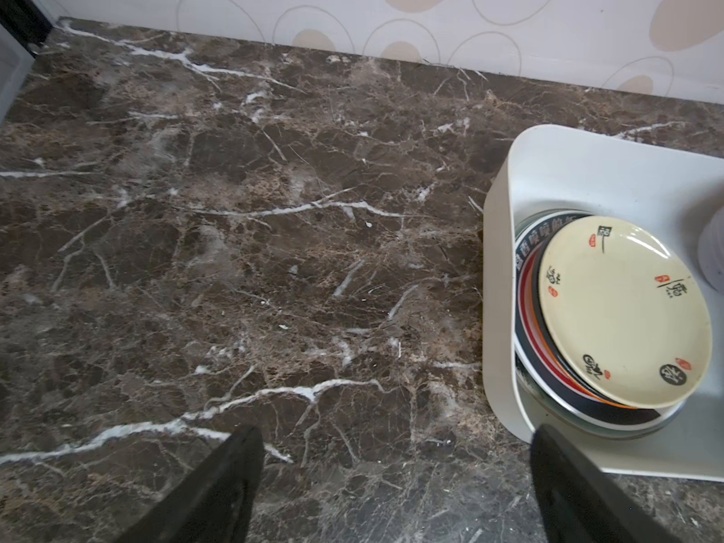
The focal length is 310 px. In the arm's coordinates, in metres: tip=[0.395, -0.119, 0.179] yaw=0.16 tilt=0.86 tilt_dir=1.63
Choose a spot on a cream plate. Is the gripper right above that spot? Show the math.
Cream plate: pixel (623, 306)
Going straight down, the gripper lands at: (368, 420)
Gap right in the image ~ 0.229 m
Gap up in the image ~ 0.087 m
Image right, in the arm's axes = (cos(yaw), sin(yaw)) = (cos(0.16), sin(0.16)) = (0.987, 0.159)
Image up, in the arm's axes = (-sin(yaw), cos(yaw)) = (-0.159, 0.987)
Move = gap right * image right + gap up * image up = 0.229 * (0.987, 0.159) + 0.087 * (-0.159, 0.987) = (0.212, 0.122) m
New position = tip + move = (0.395, -0.119) + (0.212, 0.122) = (0.607, 0.003) m
Distance to move = sqrt(0.212**2 + 0.122**2) = 0.245 m
Lined up (within 0.02 m)? 0.245 >= 0.02, so no
